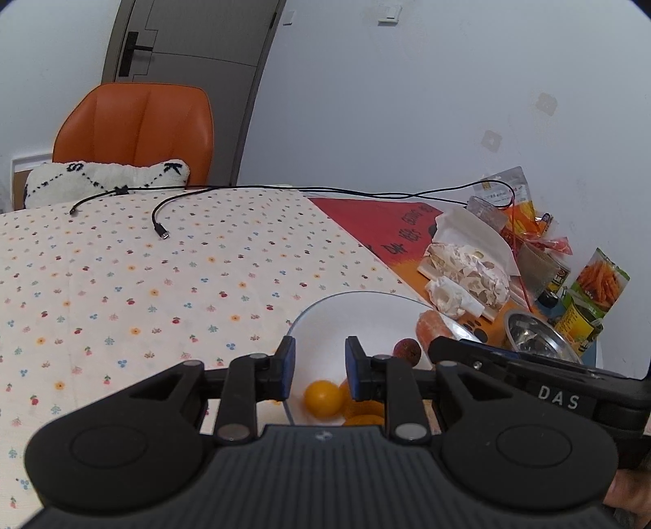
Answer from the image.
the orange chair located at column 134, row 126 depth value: 63.6 centimeters
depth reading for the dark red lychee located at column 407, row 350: 24.5 centimeters
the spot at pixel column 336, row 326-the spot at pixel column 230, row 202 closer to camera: the spot at pixel column 336, row 326
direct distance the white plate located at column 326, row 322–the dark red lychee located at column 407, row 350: 7.5 centimeters
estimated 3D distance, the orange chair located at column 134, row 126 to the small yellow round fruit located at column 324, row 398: 83.6 centimeters
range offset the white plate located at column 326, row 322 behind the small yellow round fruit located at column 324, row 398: 6.1 centimeters
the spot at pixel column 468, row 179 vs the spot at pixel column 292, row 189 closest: the spot at pixel column 292, row 189
